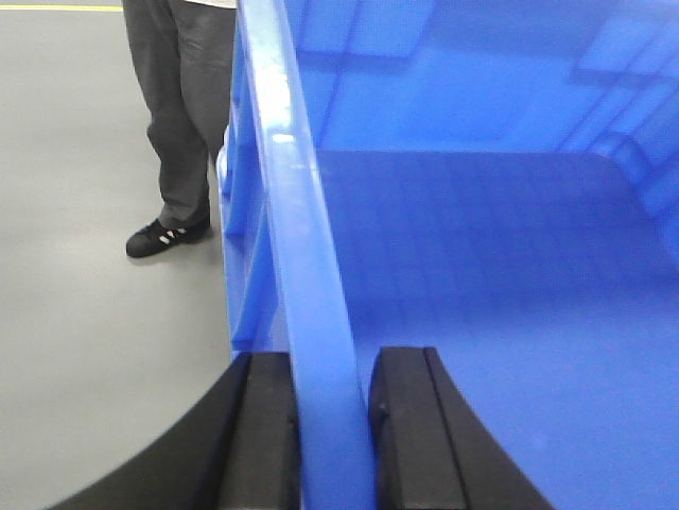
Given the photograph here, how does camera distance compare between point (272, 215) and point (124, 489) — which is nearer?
point (124, 489)

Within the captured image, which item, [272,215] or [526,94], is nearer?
[272,215]

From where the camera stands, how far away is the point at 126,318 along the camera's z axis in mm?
1290

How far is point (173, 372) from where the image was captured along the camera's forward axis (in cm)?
123.1

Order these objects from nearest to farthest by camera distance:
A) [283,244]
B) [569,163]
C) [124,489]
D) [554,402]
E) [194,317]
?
[124,489] → [283,244] → [554,402] → [569,163] → [194,317]

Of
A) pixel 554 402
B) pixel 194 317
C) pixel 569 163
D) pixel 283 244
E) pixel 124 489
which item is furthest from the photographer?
pixel 194 317

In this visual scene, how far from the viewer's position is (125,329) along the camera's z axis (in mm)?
1270

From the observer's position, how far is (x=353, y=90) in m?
0.311

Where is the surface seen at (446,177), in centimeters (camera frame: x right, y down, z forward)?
(8.3, -3.7, 36.4)

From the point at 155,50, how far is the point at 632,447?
1003 mm

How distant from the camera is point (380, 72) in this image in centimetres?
30.9

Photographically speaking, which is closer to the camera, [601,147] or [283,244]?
[283,244]

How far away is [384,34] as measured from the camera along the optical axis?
1.032 feet

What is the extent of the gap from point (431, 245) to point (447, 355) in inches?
2.89

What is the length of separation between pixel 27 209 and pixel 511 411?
146.9 centimetres

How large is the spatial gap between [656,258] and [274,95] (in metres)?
0.363

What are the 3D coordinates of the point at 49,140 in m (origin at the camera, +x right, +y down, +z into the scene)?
(-0.837, -0.272, 1.589)

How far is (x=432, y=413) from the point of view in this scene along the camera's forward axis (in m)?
0.088

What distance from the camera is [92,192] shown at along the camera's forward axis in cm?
150.4

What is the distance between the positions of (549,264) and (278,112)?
27.6cm

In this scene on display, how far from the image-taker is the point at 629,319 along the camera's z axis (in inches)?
13.36

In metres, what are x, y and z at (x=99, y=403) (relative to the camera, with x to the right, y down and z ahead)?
(-0.503, 0.380, 1.163)

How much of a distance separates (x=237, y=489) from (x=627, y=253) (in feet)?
1.276
